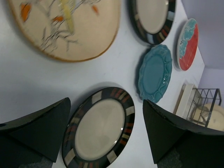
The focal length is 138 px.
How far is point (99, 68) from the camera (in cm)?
31.0
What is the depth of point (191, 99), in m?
0.739
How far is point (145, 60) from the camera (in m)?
0.390
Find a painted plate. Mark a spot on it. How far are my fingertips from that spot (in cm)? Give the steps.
Where the fingertips would meet: pixel (106, 101), depth ≈ 14.9 cm
Painted plate: pixel (66, 28), depth ≈ 23.4 cm
Ahead = object depth − fingertip depth = 23.4 − 14.9 = 8.5 cm
Right of the fingertips ≈ -7.1 cm
Down from the fingertips ≈ -11.5 cm
Straight-line distance = √(ahead² + right² + down²) = √(8.5² + (-7.1)² + (-11.5)²) = 16.0 cm
